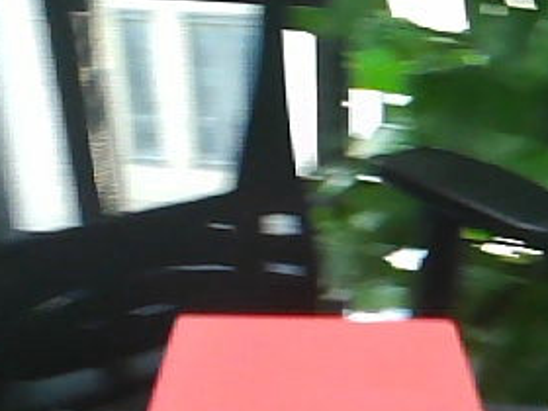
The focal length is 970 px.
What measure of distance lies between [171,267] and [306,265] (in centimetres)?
19.8

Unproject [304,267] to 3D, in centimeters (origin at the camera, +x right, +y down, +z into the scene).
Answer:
(3.5, 7.1, 110.9)

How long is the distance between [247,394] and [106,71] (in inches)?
39.48

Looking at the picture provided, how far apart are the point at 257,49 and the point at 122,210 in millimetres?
254

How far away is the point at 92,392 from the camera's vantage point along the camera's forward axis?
104.9 centimetres

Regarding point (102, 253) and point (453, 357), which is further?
point (102, 253)

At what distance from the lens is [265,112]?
1118mm

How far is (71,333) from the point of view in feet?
3.714

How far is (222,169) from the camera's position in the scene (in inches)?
44.07

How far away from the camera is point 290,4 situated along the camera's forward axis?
3.306 feet

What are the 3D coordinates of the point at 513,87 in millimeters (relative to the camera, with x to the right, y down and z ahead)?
(230, -114, 925)

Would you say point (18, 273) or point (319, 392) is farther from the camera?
point (18, 273)

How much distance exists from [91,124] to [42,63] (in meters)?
0.127

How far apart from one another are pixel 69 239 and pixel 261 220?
9.07 inches

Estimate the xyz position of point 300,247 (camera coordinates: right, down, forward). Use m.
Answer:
(0.031, 0.048, 1.107)

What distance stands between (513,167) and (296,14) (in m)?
0.283

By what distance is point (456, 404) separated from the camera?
92 millimetres

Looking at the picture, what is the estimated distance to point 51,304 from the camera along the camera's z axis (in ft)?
3.802

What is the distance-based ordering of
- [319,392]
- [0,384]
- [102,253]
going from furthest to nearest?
1. [102,253]
2. [0,384]
3. [319,392]

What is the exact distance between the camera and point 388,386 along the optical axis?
0.093 metres

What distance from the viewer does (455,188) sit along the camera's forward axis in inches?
32.35

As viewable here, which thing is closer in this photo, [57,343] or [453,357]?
[453,357]

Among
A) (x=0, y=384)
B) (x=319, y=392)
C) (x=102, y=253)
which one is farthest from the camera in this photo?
(x=102, y=253)
